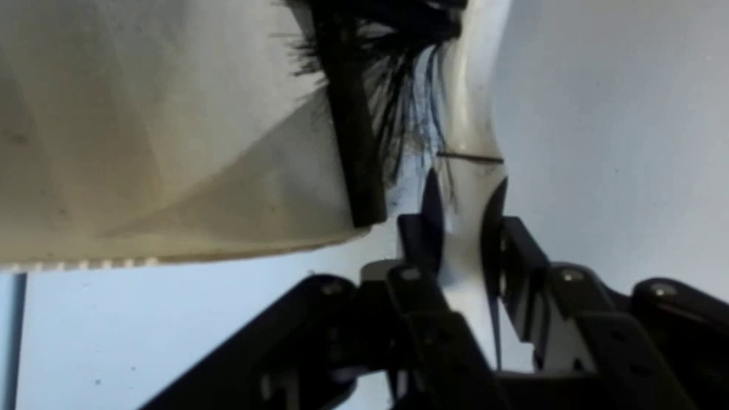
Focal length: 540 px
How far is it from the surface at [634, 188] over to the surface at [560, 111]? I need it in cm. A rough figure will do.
5 cm
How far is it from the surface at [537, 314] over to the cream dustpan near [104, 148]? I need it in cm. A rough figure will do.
14 cm
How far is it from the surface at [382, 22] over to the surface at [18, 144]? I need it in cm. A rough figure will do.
12 cm
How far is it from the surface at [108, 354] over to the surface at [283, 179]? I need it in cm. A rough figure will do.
8 cm
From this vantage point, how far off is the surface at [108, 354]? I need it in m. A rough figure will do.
0.18 m
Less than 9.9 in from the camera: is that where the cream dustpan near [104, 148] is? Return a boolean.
true
